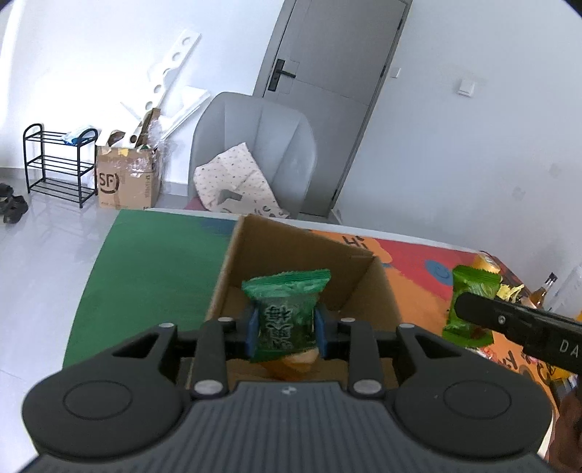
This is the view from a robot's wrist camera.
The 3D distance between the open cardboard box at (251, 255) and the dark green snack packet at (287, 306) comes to 15.8cm.
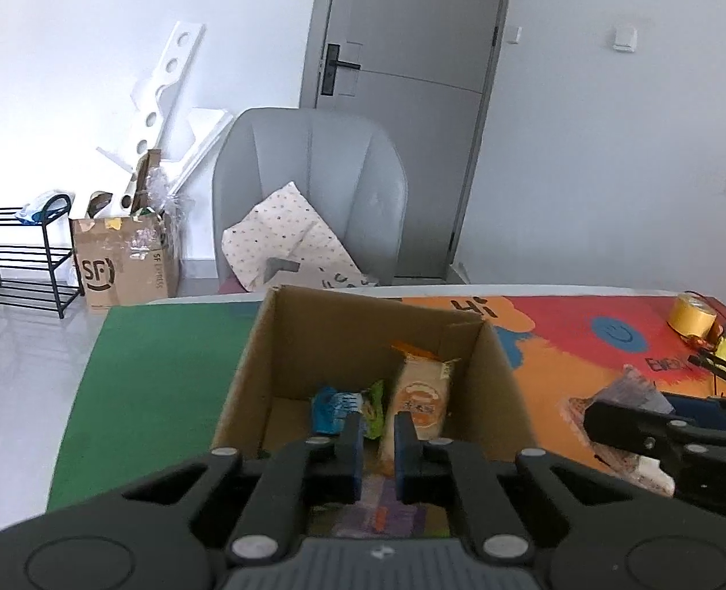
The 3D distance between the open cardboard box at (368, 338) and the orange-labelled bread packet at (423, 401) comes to 6.0cm.
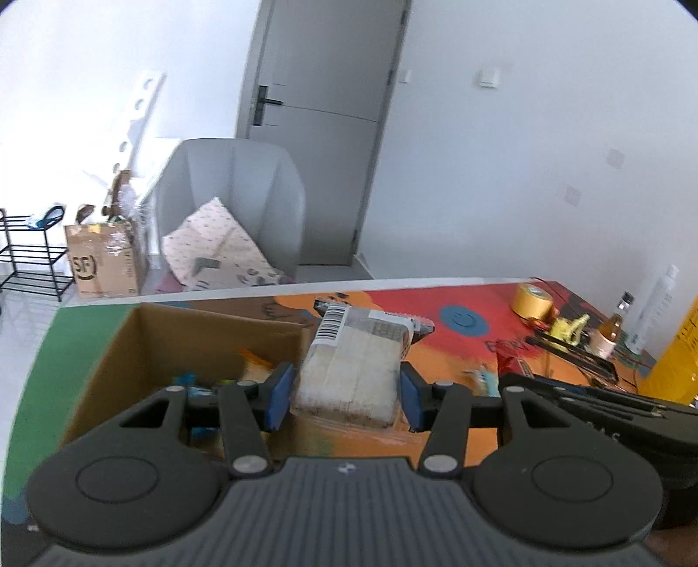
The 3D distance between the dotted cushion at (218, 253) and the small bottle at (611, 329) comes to 100.6cm.
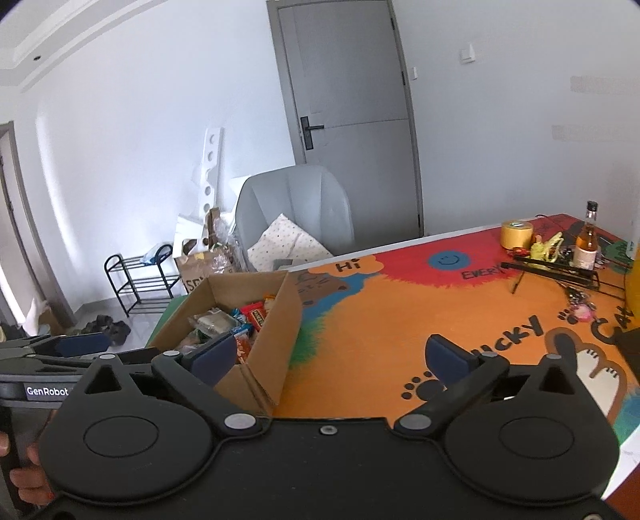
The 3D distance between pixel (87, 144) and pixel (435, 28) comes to 253.3cm.
